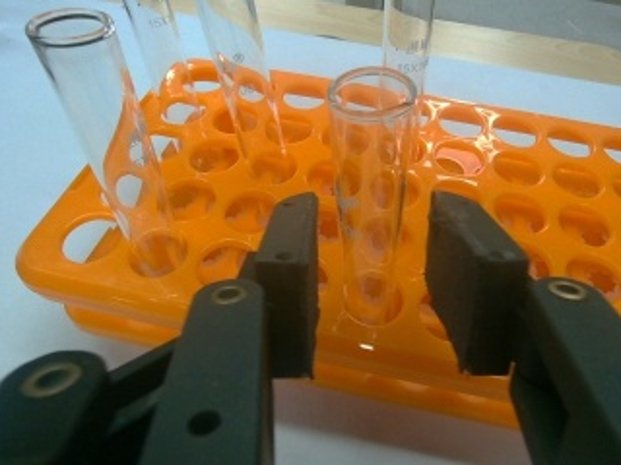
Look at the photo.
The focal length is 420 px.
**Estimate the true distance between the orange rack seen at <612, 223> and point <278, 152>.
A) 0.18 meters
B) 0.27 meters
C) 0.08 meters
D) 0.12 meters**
D

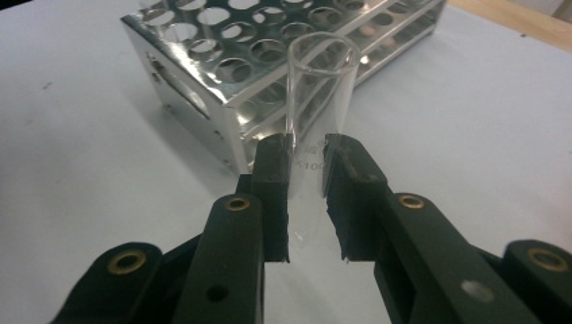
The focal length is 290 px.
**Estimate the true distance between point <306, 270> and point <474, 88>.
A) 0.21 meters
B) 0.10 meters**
A

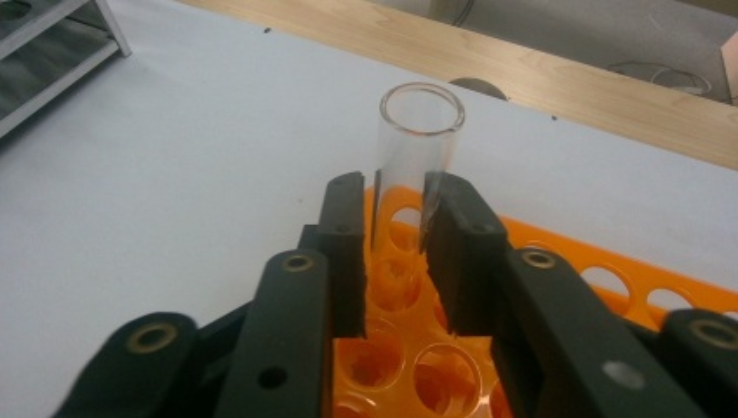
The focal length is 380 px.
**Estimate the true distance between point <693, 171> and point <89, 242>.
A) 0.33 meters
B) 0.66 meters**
A

